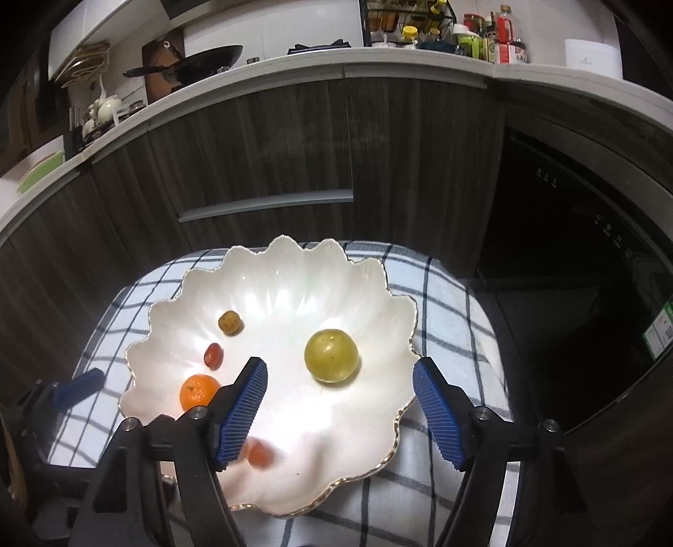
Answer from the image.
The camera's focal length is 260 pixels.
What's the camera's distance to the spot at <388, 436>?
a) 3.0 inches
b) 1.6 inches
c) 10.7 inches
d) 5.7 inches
d) 5.7 inches
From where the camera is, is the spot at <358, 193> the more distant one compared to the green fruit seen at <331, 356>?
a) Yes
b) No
a) Yes
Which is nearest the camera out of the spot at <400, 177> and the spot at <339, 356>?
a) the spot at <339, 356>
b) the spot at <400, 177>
a) the spot at <339, 356>
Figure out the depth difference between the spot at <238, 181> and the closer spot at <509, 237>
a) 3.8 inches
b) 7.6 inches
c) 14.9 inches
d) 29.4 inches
a) 3.8 inches
